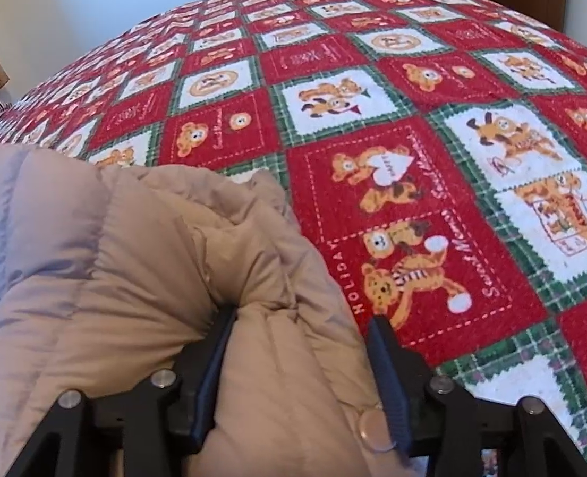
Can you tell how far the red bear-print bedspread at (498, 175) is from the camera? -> Roughly 15.6 centimeters
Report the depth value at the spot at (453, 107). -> Roughly 19.8 centimeters
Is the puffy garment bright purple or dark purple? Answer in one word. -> Tan
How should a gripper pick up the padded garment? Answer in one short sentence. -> Pinch a thick fold of the soft fabric gently but firmly, then lift slowly so it doesn't slip or snag.
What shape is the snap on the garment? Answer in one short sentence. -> The snap is round.
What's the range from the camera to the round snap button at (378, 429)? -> Roughly 7.7 centimeters
